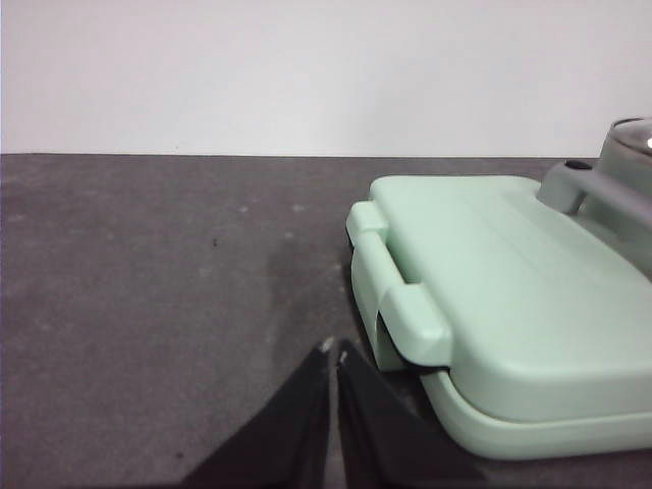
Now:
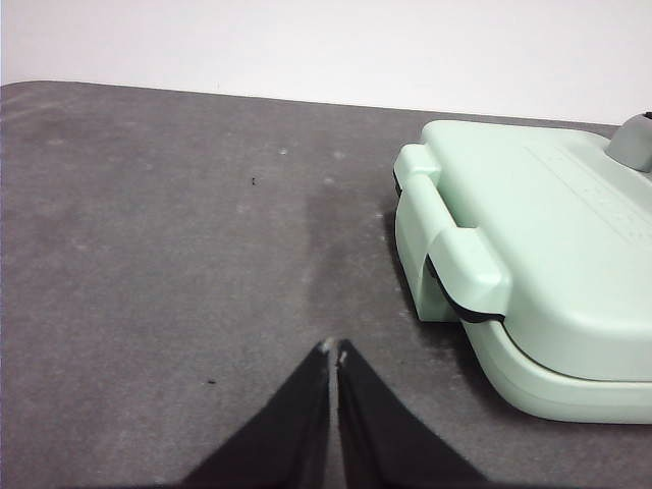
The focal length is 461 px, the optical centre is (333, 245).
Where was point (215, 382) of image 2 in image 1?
[183, 455]
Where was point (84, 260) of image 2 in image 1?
[48, 340]
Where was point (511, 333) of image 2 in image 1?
[456, 383]
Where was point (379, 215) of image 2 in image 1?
[338, 266]
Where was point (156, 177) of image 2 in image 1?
[118, 247]
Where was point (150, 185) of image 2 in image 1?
[112, 256]
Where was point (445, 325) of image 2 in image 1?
[403, 374]
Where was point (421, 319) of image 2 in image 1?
[380, 369]
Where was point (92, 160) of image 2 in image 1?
[53, 234]
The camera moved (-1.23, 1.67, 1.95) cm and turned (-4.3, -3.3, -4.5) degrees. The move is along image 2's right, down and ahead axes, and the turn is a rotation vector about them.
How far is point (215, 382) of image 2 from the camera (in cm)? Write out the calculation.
Match in image 1: (183, 455)
Lens distortion: small
With the camera's turn undone = (183, 455) rotated by (4.3, 3.3, 4.5) degrees = (202, 401)
Disparity in y = 401 - 382 = 19 px
Pixels from centre = 401 - 245 = 156 px
Depth = (focal length * move down - pixels from centre * move ahead) / disparity = (461 * 1.67 - 156 * 1.95) / 19 = (769.87 - 304.2) / 19 = 465.67 / 19 = 24.5 cm
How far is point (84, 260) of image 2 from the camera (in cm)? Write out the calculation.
Match in image 1: (48, 340)
Lens distortion: small
With the camera's turn undone = (48, 340) rotated by (4.3, 3.3, 4.5) degrees = (81, 281)
Disparity in y = 281 - 260 = 21 px
Pixels from centre = 281 - 245 = 36 px
Depth = (focal length * move down - pixels from centre * move ahead) / disparity = (461 * 1.67 - 36 * 1.95) / 21 = (769.87 - 70.2) / 21 = 699.67 / 21 = 33.3 cm
